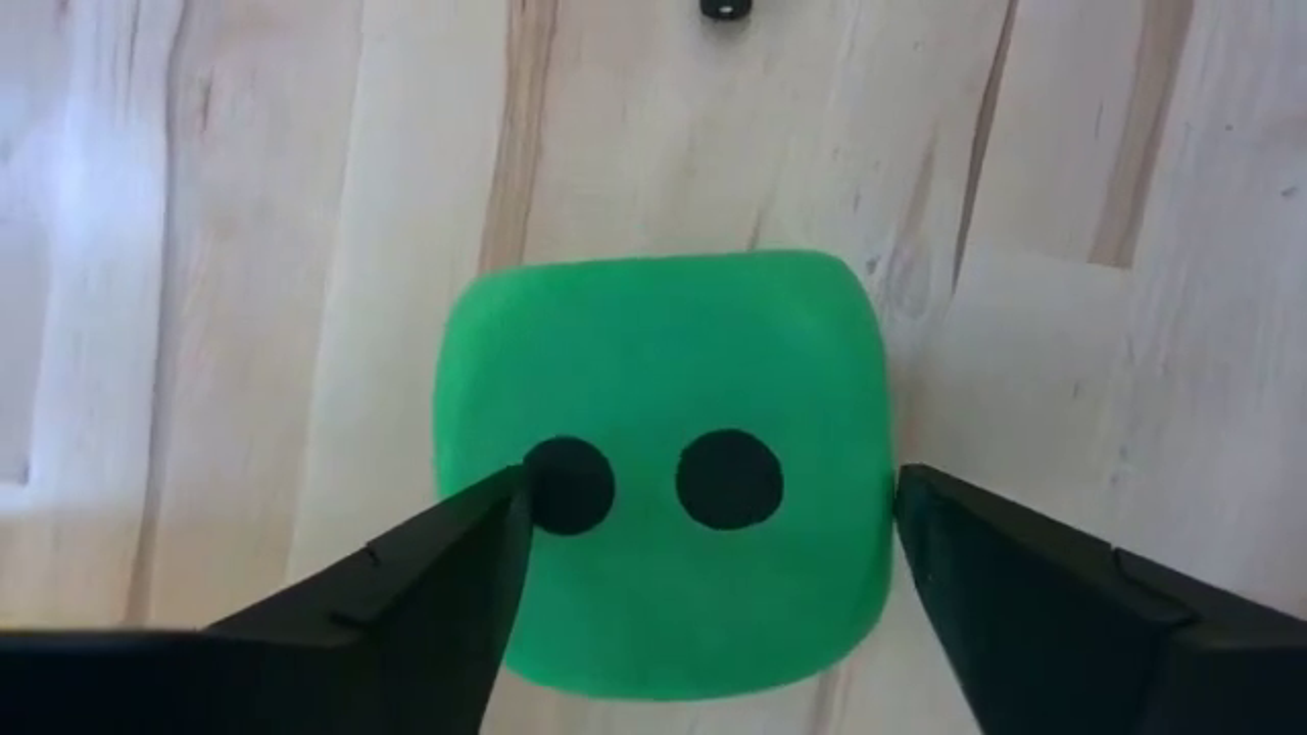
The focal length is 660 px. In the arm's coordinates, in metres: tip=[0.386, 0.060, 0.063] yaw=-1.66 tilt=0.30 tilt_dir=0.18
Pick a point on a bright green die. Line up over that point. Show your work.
Bright green die: pixel (664, 480)
Going straight down, the gripper lands at: (720, 488)
Error right in the image ≈ -0.009 m
Error up in the image ≈ 0.002 m
Image right, in the arm's axes = (cos(yaw), sin(yaw)) = (cos(-1.66), sin(-1.66)) = (-0.089, -0.996)
Image up, in the arm's axes = (-sin(yaw), cos(yaw)) = (0.996, -0.089)
Move = error right × image right + error up × image up = -0.009 × (-0.089, -0.996) + 0.002 × (0.996, -0.089) = (0.003, 0.009) m
Goal = tip + move = (0.386, 0.060) + (0.003, 0.009) = (0.389, 0.069) m
Distance to move = √(0.003² + 0.009²) = 0.009 m
Lined up before the move (within 0.02 m)? 0.009 < 0.02, so yes
